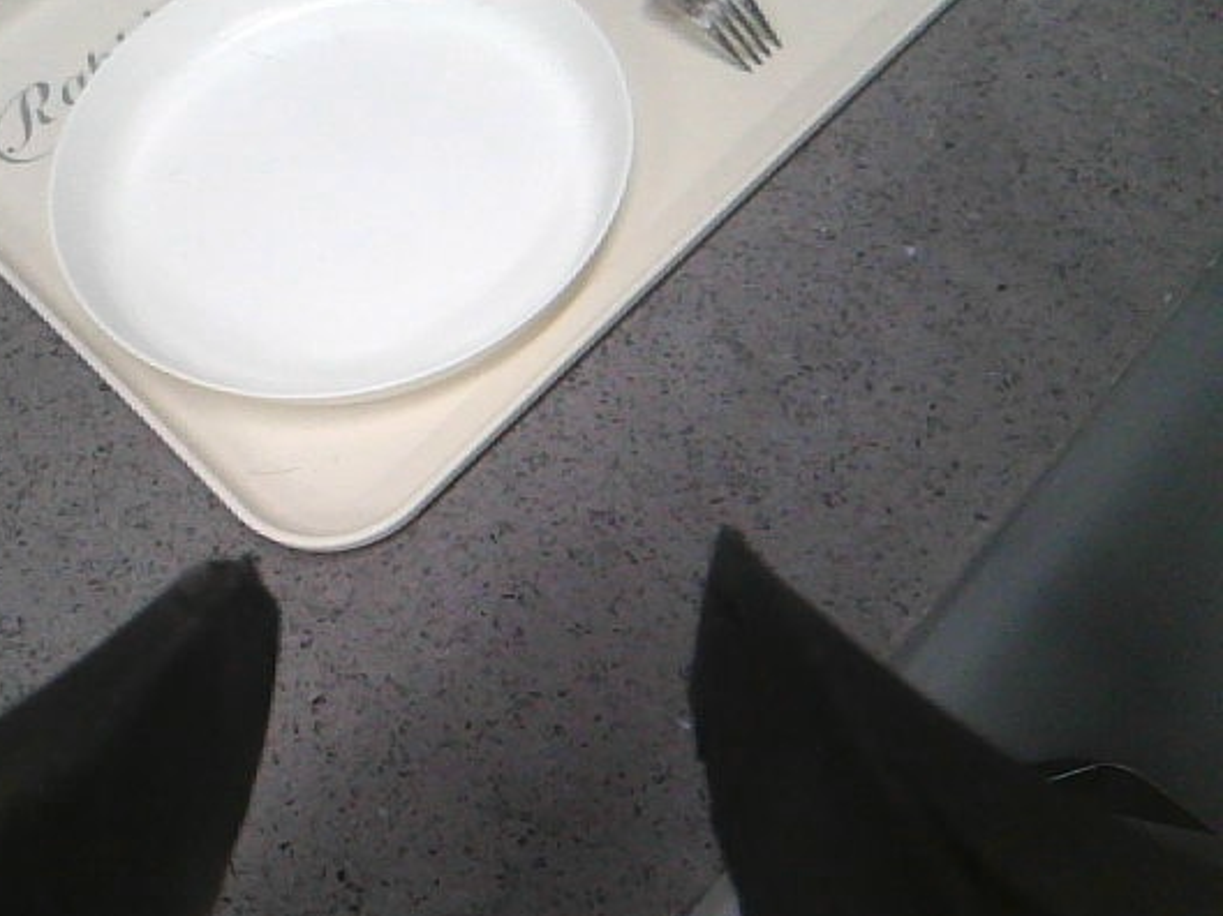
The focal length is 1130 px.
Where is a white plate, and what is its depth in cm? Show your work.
Position in the image: (347, 165)
Edge pixels: (54, 168), (627, 168)
Apparent size = 627 - 54 = 573 px
True size ~ 18.3 cm
Depth = focal length * true size / apparent size = 1130 * 18.3 / 573 = 36.1 cm
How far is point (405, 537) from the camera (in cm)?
30.9
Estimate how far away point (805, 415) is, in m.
0.314
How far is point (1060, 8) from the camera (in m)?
0.372
